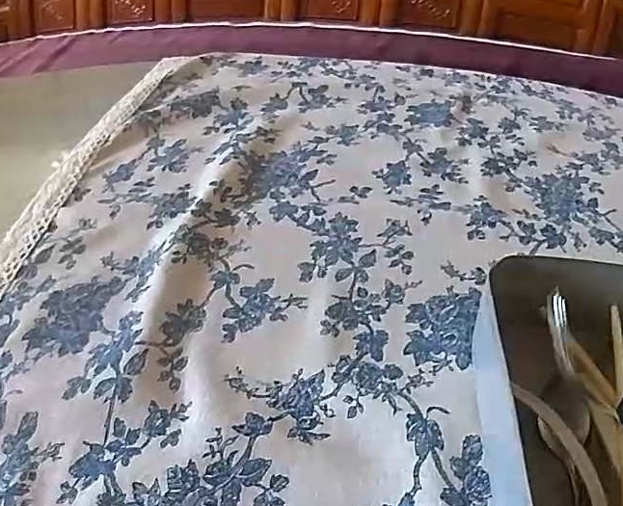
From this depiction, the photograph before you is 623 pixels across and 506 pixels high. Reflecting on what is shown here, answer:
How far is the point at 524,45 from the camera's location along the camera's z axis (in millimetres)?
1194

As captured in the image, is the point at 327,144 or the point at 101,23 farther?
the point at 101,23

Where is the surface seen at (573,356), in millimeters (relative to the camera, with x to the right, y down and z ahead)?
(135, 51, 282)

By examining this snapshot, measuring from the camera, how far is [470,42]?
117.9cm

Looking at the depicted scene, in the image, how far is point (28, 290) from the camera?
37.1cm

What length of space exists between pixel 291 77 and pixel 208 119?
135 mm

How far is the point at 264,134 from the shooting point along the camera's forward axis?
1.754ft

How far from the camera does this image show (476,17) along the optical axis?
1.241m

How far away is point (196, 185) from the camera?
0.465 metres

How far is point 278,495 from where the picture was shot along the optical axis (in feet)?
0.825

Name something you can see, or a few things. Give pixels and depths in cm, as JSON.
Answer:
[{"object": "blue-flowered tablecloth", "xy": [228, 343], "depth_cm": 32.9}]

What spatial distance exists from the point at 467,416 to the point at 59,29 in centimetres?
148.3

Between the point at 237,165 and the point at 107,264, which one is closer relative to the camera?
the point at 107,264

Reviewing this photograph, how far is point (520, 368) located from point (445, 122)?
329 mm

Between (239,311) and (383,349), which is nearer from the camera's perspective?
(383,349)

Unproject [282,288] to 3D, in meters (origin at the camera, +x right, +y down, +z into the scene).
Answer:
(-0.018, 0.021, 0.367)

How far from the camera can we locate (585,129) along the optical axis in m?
0.586

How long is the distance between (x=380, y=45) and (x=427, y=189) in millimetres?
759
